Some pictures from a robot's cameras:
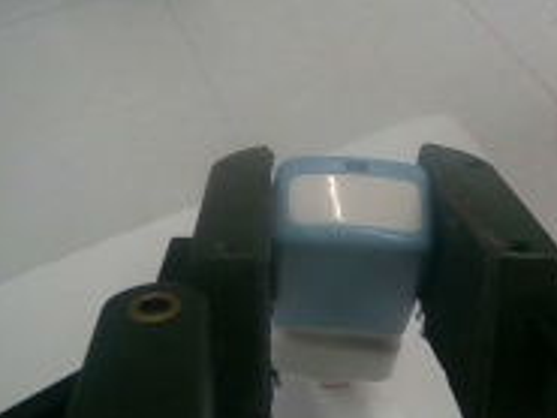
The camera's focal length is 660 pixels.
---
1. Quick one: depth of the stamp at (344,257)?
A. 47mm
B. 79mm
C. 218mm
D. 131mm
B. 79mm
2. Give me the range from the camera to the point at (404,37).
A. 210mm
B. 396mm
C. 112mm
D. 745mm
A. 210mm
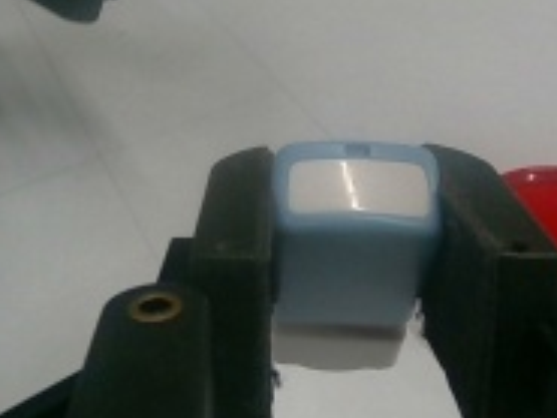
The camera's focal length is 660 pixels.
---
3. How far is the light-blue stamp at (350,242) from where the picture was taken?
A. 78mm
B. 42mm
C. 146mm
A. 78mm
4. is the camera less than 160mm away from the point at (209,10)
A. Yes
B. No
B. No
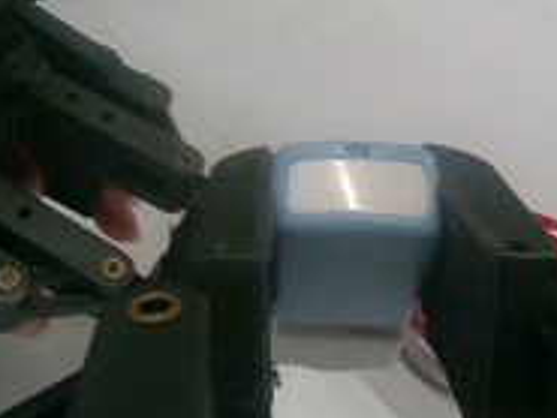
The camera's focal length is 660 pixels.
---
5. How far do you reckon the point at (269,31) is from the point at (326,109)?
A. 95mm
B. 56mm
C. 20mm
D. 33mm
A. 95mm
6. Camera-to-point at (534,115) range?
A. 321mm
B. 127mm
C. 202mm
A. 321mm
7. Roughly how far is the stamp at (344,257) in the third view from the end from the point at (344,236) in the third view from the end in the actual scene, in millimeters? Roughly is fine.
3mm
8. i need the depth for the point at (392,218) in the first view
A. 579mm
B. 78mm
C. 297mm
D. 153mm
B. 78mm
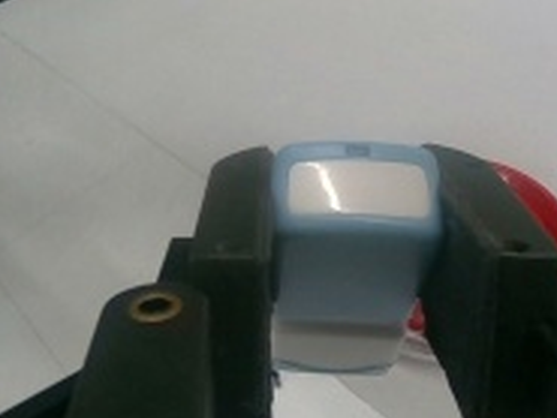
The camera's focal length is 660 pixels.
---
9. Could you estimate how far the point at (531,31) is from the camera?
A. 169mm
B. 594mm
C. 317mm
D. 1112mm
C. 317mm
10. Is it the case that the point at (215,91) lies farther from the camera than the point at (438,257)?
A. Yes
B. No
A. Yes
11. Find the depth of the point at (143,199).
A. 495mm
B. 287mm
B. 287mm
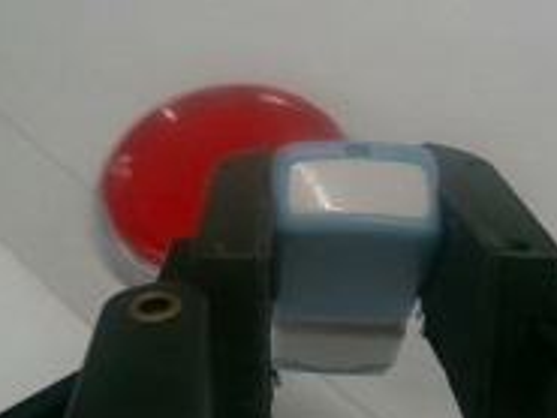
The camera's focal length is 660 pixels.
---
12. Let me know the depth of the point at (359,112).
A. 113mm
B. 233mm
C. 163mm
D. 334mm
B. 233mm
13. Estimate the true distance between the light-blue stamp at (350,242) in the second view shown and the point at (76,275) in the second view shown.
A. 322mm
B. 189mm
B. 189mm
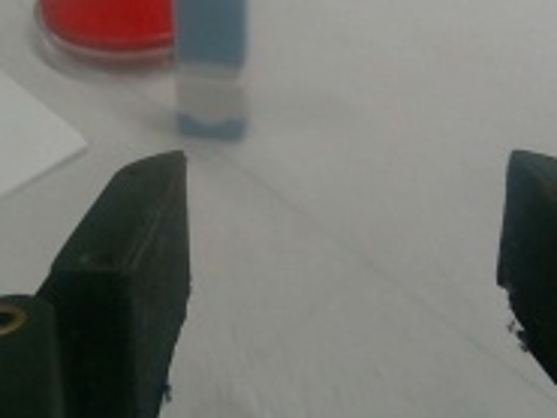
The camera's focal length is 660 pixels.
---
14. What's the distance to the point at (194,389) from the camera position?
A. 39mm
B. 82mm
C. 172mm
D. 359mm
C. 172mm
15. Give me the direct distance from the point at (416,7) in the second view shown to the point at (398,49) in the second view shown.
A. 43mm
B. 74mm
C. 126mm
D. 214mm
A. 43mm
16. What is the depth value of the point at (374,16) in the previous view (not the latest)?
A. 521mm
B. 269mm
B. 269mm
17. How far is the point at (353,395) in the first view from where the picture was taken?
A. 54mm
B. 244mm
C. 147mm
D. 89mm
C. 147mm
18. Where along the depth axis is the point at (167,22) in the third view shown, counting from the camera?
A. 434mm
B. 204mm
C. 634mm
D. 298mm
A. 434mm
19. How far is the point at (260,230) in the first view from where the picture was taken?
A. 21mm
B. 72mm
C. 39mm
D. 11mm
B. 72mm
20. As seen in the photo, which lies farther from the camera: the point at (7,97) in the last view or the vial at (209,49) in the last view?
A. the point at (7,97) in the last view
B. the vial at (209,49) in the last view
A. the point at (7,97) in the last view
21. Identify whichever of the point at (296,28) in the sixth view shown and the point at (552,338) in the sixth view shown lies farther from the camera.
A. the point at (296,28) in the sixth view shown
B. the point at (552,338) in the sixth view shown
A. the point at (296,28) in the sixth view shown
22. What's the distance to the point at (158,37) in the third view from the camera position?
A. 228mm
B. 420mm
B. 420mm
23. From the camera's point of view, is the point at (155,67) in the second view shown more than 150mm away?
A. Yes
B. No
A. Yes
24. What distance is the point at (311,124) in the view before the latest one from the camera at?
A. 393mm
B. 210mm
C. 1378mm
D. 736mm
B. 210mm
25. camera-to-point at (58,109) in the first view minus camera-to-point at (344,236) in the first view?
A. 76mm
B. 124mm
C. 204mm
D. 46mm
B. 124mm
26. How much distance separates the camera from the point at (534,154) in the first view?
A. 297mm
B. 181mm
B. 181mm
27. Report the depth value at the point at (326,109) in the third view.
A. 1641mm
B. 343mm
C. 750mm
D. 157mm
B. 343mm
